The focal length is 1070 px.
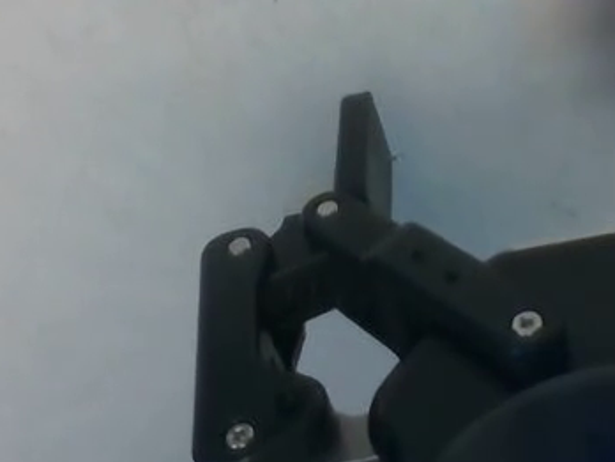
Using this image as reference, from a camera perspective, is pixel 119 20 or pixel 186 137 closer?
pixel 119 20

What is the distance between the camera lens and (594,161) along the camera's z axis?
1.038ft

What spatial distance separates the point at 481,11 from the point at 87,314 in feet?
0.608

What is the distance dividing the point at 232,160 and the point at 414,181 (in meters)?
0.057

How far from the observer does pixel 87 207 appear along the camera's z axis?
0.357m

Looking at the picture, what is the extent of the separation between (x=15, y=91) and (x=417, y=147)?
12.1 centimetres

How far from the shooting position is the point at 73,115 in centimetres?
33.2

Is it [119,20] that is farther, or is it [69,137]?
[69,137]

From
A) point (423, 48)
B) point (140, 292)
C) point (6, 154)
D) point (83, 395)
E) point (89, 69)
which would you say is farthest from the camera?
point (83, 395)

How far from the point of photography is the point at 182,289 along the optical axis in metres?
0.377

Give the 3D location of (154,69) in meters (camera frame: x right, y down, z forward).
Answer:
(-0.044, -0.047, 0.317)

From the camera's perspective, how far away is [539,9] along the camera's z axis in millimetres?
286

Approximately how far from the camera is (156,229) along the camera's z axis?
359mm

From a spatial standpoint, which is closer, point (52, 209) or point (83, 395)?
point (52, 209)

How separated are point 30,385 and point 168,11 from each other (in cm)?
18.3

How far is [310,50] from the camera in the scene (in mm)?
304

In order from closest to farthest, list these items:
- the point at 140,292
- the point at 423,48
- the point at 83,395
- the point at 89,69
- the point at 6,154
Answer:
1. the point at 423,48
2. the point at 89,69
3. the point at 6,154
4. the point at 140,292
5. the point at 83,395

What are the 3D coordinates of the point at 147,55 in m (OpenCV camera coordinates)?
(-0.046, -0.050, 0.314)

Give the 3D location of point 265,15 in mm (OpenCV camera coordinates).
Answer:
(-11, -60, 299)

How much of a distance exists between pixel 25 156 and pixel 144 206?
0.128 feet

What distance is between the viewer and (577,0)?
0.925 ft

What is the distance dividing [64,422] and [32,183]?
0.406 feet

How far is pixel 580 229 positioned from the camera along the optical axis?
1.098 feet
